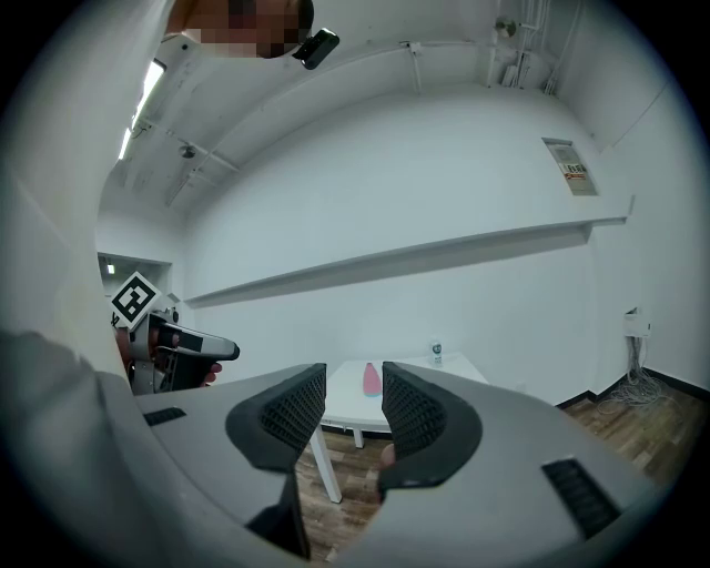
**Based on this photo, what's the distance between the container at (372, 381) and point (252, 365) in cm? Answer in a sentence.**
It's about 165.3 cm.

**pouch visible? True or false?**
false

